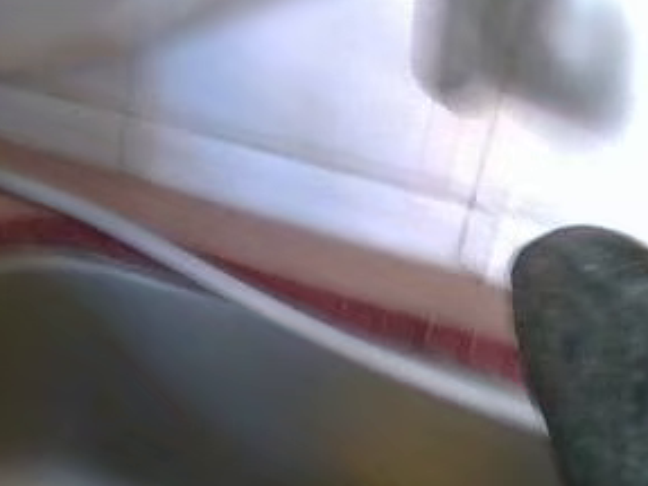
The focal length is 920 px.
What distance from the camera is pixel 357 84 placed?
1.538 feet

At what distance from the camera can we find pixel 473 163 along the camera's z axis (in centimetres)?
47.0

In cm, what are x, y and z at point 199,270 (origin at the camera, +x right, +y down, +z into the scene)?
(-6.0, 1.3, 42.8)

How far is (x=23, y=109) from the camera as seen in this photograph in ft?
1.70

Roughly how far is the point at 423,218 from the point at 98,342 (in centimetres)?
17.8

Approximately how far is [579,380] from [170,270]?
350 millimetres

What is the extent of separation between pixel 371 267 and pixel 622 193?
123mm

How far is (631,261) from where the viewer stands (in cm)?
9.0

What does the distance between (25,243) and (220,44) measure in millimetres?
147

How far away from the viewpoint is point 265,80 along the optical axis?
0.48 metres

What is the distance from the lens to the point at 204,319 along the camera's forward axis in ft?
1.37

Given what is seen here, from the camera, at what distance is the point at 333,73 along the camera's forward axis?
469 millimetres

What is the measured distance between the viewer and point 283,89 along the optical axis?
0.48 meters

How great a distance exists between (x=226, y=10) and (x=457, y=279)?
182mm

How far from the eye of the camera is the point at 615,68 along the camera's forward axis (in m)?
0.44

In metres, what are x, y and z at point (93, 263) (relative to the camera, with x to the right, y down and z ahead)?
(-0.111, 0.010, 0.426)

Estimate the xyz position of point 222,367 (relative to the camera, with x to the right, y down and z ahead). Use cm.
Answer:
(-4.8, 5.8, 42.4)
